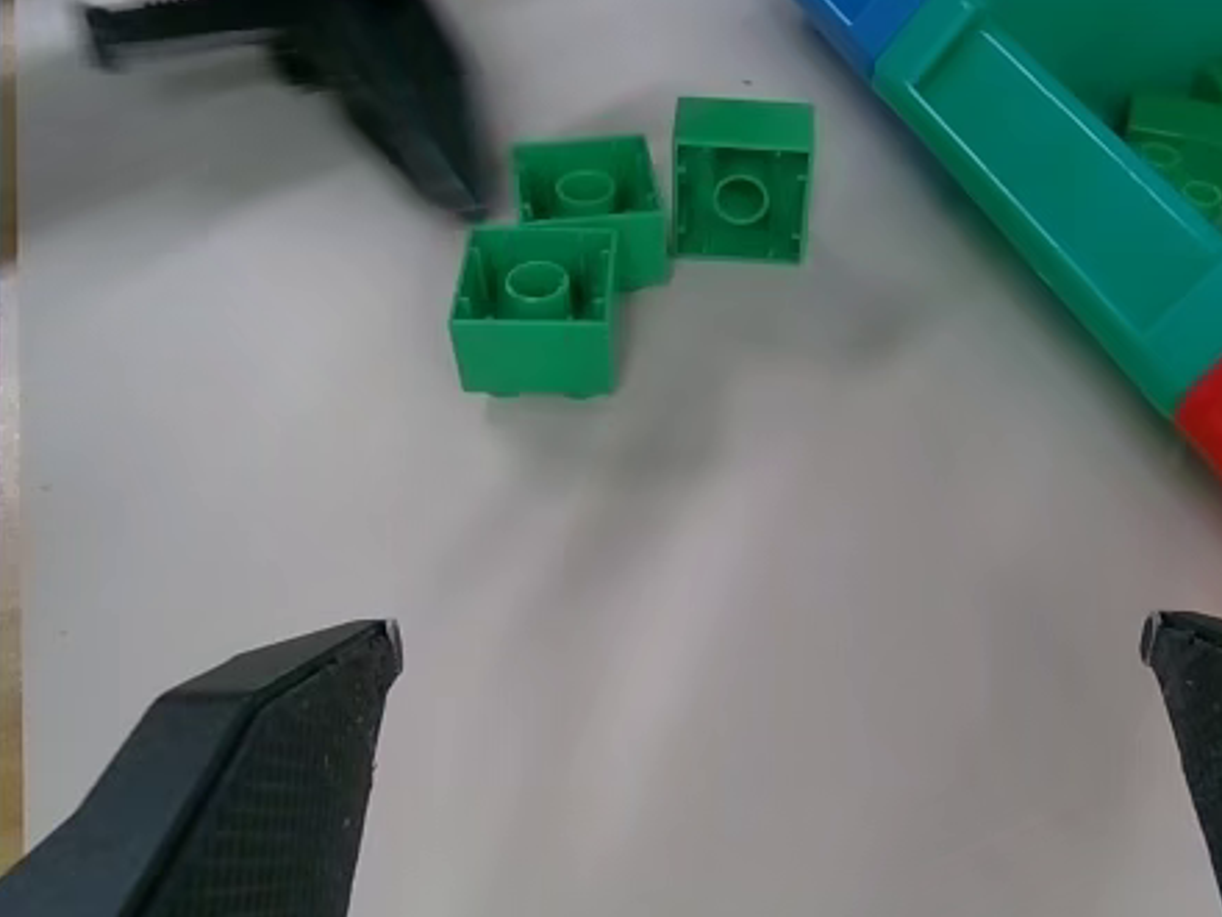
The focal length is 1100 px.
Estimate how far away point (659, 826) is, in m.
0.188
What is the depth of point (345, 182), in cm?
29.3
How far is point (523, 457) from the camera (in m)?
0.237
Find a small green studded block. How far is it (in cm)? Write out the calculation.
Location: (745, 154)
Endpoints: (737, 257), (747, 102)
Size in the image = √((747 − 737)² + (257 − 102)²) = 155 px
Real size ≈ 3.6 cm
Distance from the camera = focal length × real size / size in the image = 1100 × 3.6 / 155 = 25.5 cm
